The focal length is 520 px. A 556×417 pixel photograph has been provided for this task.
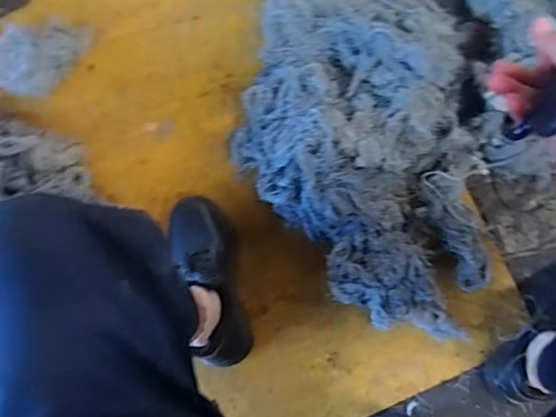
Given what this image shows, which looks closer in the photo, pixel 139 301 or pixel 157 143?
pixel 139 301

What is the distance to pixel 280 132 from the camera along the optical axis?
2.653 ft

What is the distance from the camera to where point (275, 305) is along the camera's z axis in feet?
2.790

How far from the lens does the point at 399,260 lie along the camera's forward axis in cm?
76.5

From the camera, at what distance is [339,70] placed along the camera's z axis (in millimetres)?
847

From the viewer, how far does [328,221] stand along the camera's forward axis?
79.6 centimetres

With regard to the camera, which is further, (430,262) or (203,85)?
(203,85)

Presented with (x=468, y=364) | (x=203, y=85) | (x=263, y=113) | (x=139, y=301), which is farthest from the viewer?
(x=203, y=85)

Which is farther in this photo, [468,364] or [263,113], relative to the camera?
[263,113]

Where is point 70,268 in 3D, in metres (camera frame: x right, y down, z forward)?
(-0.153, 0.045, 0.417)

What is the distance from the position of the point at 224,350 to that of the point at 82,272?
1.298 ft

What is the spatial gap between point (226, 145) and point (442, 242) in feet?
1.293

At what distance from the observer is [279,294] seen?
85.3 centimetres

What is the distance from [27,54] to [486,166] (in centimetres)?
76.8

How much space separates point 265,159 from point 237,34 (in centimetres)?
26.0

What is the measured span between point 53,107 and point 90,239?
1.956 feet

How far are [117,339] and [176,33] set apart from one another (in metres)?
0.684

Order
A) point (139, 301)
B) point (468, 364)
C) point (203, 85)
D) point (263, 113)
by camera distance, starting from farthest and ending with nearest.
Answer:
1. point (203, 85)
2. point (263, 113)
3. point (468, 364)
4. point (139, 301)

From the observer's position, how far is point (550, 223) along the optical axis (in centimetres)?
77.5

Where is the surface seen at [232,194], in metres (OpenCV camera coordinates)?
(-0.073, -0.023, 0.890)

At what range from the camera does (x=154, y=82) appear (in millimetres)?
952

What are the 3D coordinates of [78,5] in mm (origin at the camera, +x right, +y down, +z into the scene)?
(-352, -365, 986)

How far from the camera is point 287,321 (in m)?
0.841
